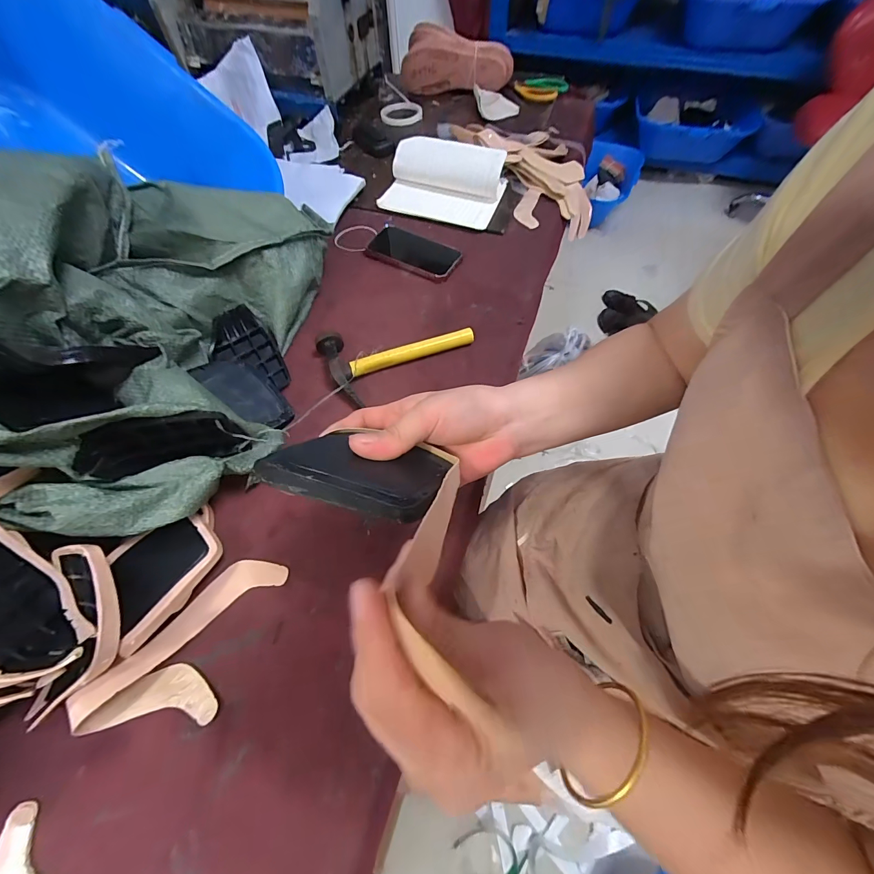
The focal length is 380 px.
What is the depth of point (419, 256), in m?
0.601
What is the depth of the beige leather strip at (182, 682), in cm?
33.3
